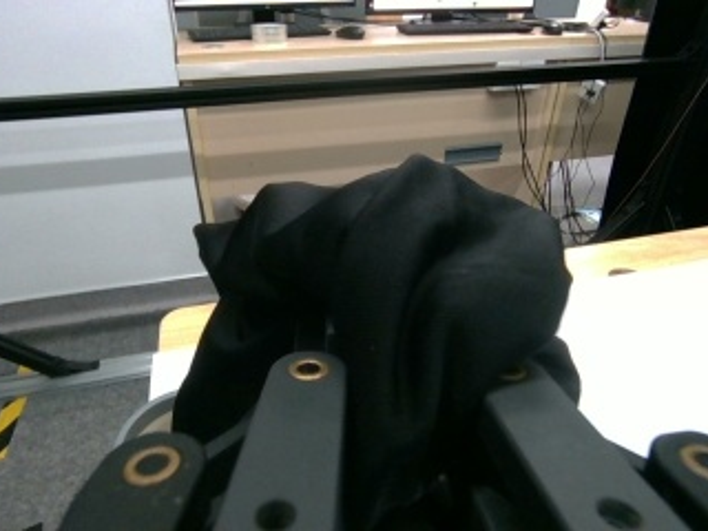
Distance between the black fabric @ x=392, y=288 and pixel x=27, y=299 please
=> About 163 centimetres, straight-line.
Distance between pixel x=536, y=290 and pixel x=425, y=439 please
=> About 3 centimetres, straight-line.
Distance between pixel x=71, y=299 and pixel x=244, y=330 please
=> About 154 centimetres, straight-line.
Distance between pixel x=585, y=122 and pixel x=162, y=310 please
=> About 154 centimetres, straight-line.
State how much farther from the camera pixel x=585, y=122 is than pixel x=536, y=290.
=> By about 160 centimetres.
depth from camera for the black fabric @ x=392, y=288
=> Approximately 8 centimetres.
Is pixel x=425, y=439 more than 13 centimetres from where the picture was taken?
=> No.
